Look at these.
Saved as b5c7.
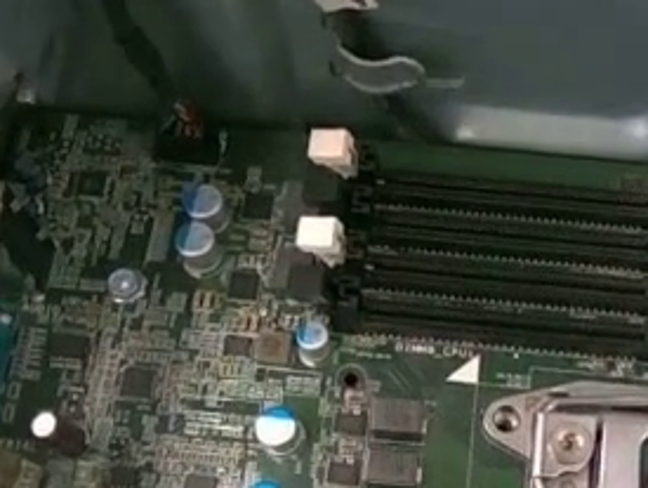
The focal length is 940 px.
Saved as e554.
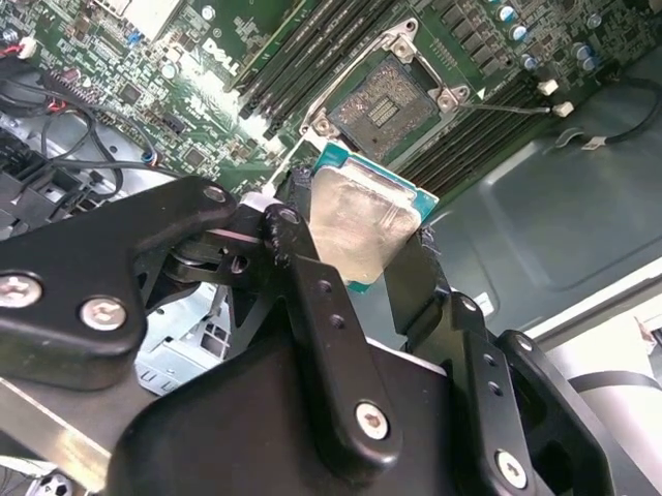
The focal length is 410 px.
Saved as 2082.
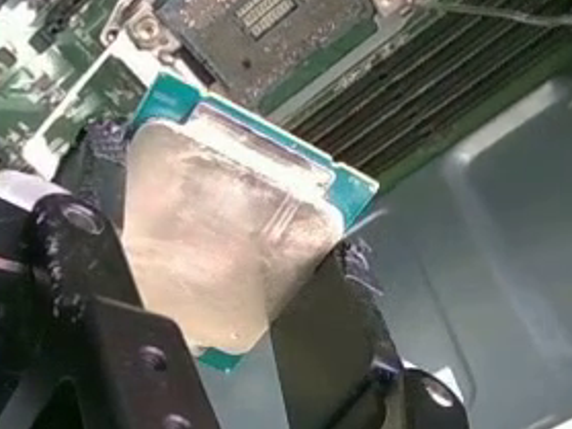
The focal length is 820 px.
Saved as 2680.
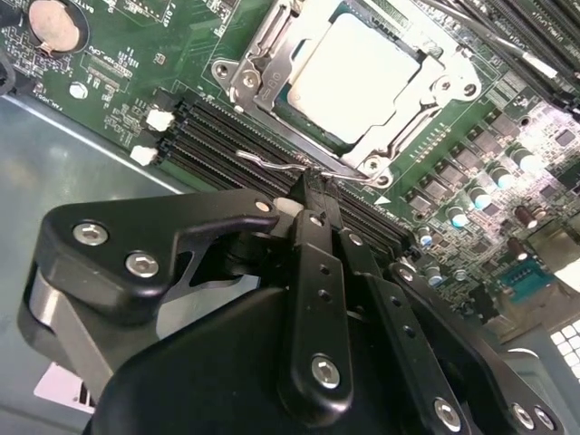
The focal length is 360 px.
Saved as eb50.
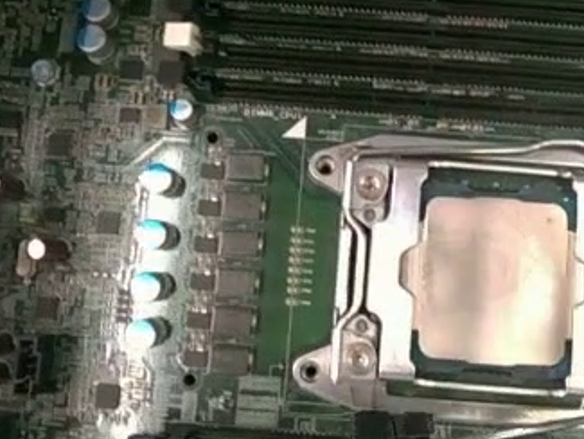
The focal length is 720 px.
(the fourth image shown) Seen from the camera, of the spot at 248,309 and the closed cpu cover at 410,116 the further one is the closed cpu cover at 410,116.
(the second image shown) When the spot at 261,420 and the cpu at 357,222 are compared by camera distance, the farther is the cpu at 357,222.
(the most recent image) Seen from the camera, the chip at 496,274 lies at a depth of 18.5 cm.
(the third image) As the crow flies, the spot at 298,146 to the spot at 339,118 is 17.7 cm.
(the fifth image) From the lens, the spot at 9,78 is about 20.6 cm away.
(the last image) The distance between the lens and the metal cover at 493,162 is 19.2 cm.
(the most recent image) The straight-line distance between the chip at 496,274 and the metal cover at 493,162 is 3.1 cm.
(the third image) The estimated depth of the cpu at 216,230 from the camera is 14.6 cm.
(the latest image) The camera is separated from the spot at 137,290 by 19.1 cm.
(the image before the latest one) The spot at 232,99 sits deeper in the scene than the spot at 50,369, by 5.7 cm.
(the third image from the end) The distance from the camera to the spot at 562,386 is 22.4 cm.
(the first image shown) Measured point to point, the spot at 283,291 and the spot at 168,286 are 2.4 cm apart.
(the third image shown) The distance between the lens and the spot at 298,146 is 14.4 cm.
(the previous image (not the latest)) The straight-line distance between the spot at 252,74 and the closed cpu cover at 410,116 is 7.1 cm.
